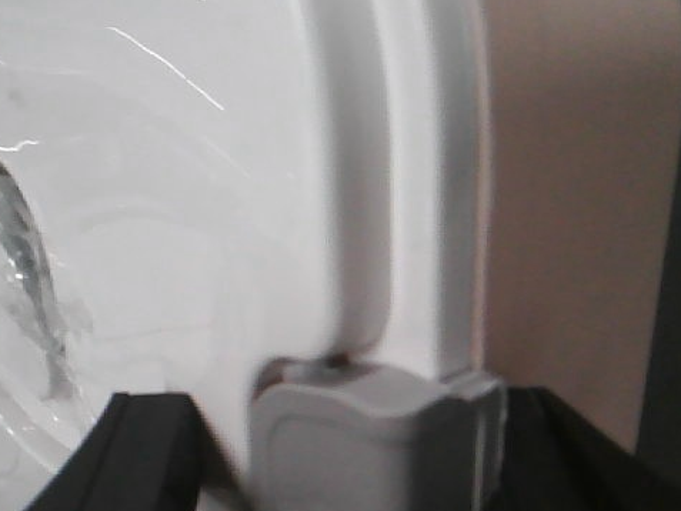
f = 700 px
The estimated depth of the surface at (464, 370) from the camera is 9.0 cm.
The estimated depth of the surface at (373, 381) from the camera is 8.7 cm.
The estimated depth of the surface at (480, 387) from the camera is 8.9 cm.
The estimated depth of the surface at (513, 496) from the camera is 8.4 cm.
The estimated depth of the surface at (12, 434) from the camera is 21.9 cm.
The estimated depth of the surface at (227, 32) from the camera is 8.6 cm.
